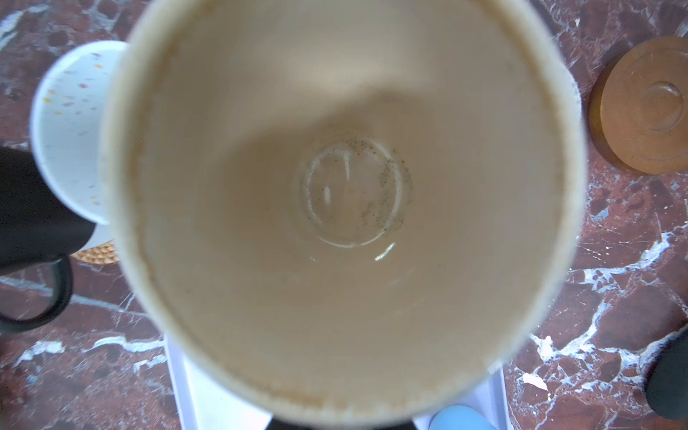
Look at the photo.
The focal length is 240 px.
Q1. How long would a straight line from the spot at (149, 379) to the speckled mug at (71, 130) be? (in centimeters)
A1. 23.1cm

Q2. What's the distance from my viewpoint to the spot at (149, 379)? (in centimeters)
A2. 24.5cm

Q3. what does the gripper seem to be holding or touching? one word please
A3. cup

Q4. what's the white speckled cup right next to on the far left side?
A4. a black mug with a handle

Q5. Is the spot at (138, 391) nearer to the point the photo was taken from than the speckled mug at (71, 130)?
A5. no

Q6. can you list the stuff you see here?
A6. a big cream-coloured cup seen from above, a white speckled cup, a black mug, a bit of woven coaster, a round brown lid-like thing, a white tray, a light blue rounded thing and a dark object at the right edge, all over a reddish marbled surface.

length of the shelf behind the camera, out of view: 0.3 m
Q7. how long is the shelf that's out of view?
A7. 0.3 m

